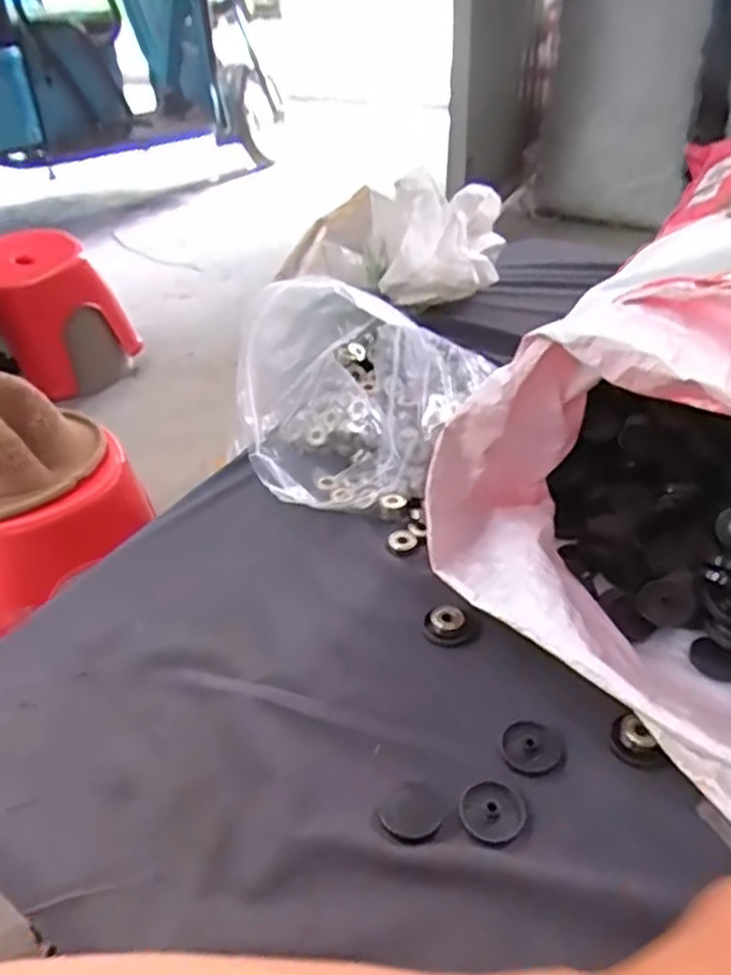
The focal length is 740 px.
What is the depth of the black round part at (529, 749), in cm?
42.5
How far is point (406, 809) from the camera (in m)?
0.39
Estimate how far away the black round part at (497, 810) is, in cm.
39.1
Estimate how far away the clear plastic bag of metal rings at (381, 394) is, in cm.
62.3
